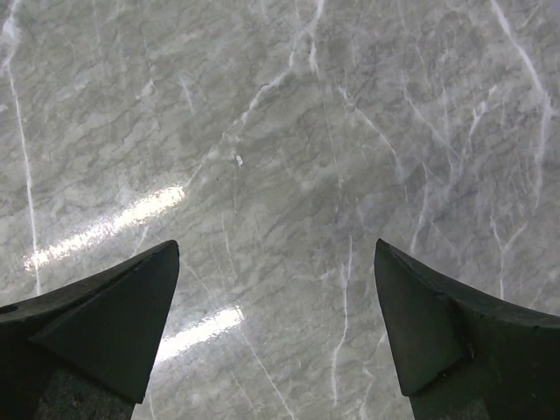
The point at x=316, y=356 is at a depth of 10.3 inches.
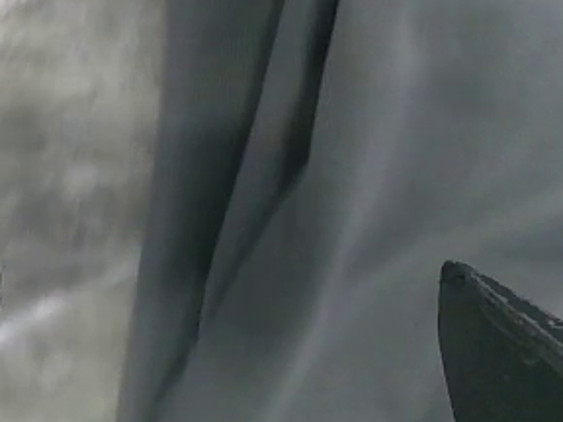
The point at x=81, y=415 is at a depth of 7.9 inches.
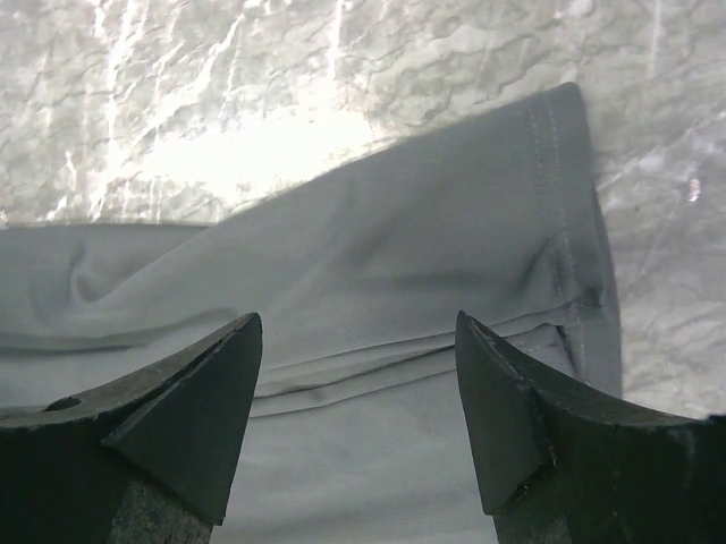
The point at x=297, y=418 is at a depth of 9.3 inches.
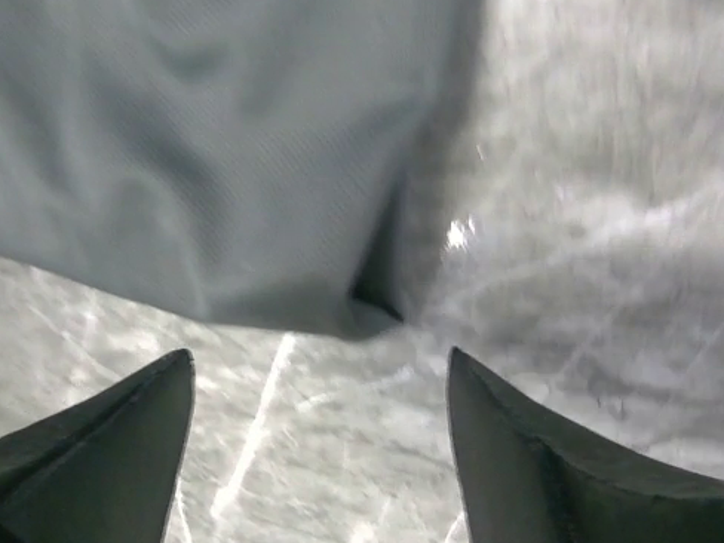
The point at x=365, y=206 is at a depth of 5.8 inches.
